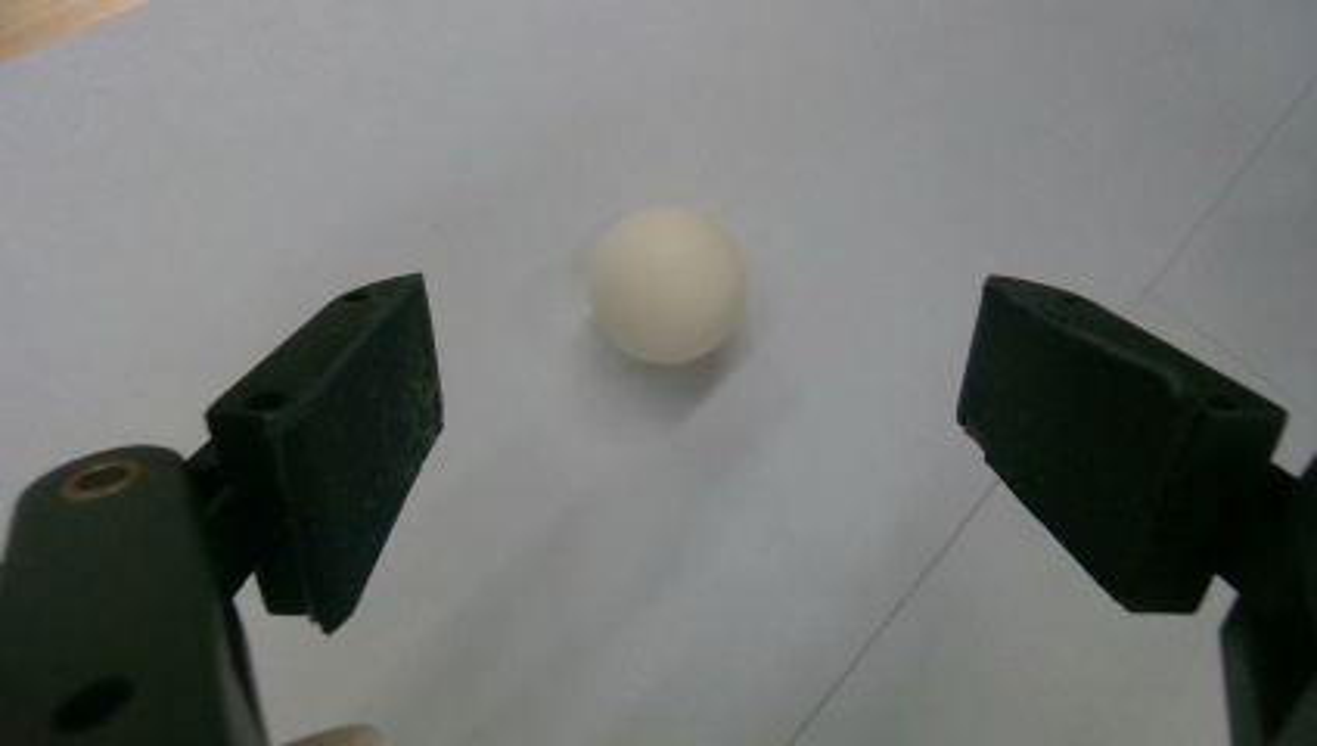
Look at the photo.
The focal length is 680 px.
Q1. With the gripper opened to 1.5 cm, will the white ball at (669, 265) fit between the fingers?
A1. nope

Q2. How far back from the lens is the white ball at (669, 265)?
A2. 15.5 cm

